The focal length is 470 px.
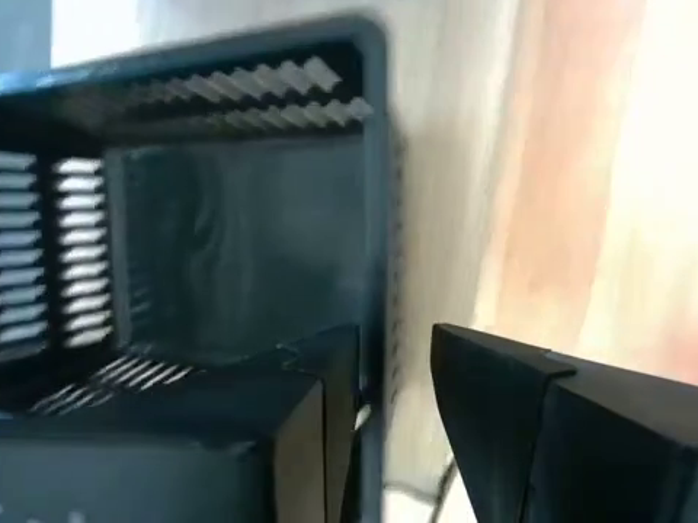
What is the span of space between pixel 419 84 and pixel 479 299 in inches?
5.87

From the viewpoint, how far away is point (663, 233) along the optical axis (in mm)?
252

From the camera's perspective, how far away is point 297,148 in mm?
324

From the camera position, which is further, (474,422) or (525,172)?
(525,172)

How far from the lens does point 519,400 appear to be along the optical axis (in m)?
0.07

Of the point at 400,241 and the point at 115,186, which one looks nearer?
the point at 400,241

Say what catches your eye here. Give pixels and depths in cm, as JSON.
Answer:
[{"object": "black basket", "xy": [178, 234], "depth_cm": 36.8}]

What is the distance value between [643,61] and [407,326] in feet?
0.68

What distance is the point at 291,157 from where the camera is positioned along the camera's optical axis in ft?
1.07

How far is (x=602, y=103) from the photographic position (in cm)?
26.6

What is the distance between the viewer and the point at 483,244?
29.7 cm

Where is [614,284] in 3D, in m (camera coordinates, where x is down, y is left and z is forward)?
(0.013, -0.150, 0.262)

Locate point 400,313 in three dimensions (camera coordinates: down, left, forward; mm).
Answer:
(35, -35, 323)

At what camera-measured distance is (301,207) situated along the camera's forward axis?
0.33 metres

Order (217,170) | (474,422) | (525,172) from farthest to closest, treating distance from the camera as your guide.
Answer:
(217,170) > (525,172) > (474,422)

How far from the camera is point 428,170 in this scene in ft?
1.03

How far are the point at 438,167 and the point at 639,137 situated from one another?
0.12 metres

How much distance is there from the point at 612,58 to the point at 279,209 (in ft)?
0.73
